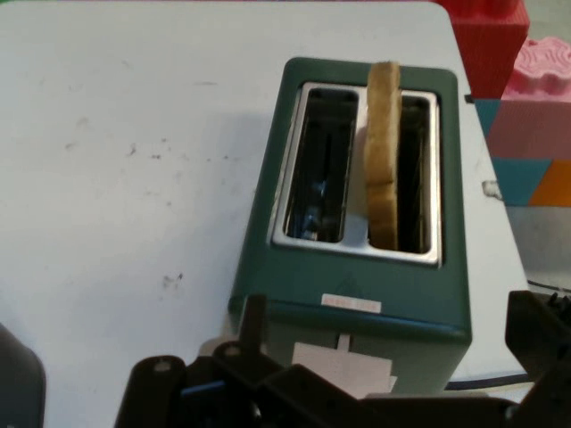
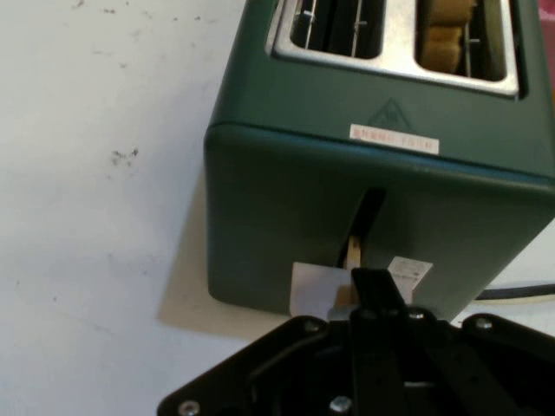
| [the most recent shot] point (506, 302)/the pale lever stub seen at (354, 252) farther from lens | point (506, 302) |
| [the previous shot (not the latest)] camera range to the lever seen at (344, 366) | 30.1 centimetres |
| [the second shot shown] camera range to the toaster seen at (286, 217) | 21.1 centimetres |
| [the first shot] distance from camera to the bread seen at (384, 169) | 28.2 centimetres |
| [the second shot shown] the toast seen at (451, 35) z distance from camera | 21.3 centimetres |
